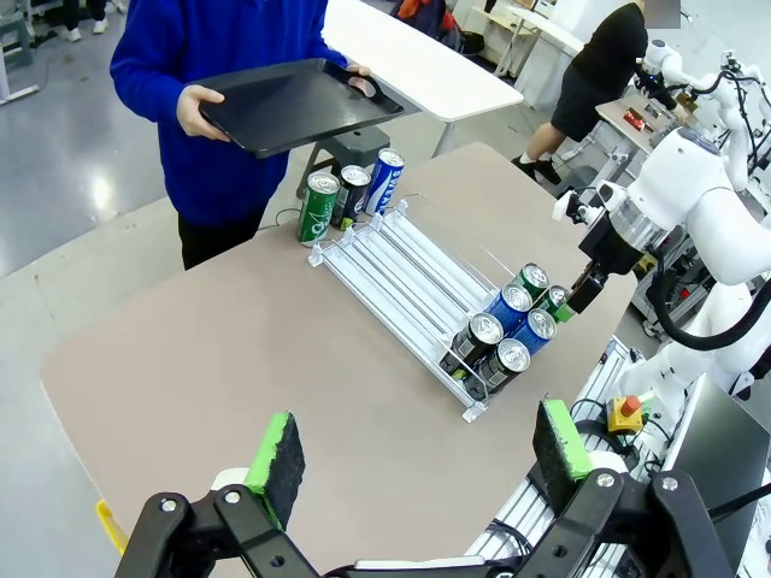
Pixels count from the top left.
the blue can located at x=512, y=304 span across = 6.2 cm
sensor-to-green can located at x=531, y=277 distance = 66.6 cm
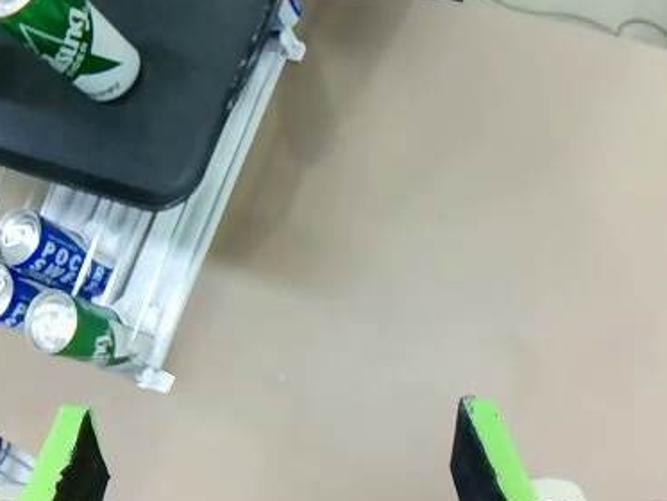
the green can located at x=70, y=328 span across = 4.7 cm
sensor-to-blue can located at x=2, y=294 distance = 51.1 cm
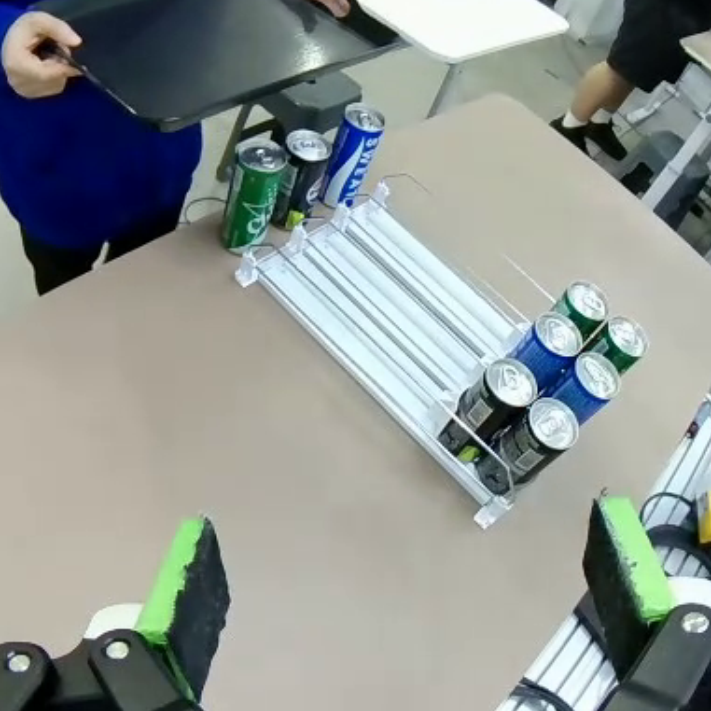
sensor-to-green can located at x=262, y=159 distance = 67.0 cm
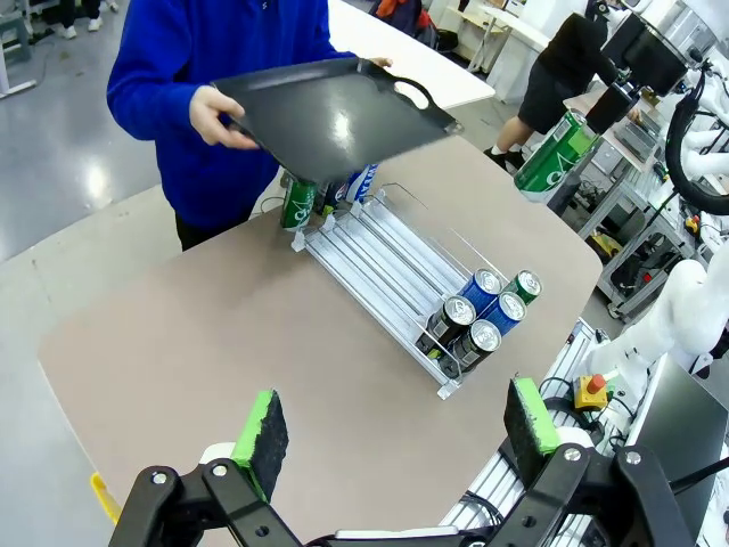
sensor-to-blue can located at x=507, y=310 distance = 61.0 cm
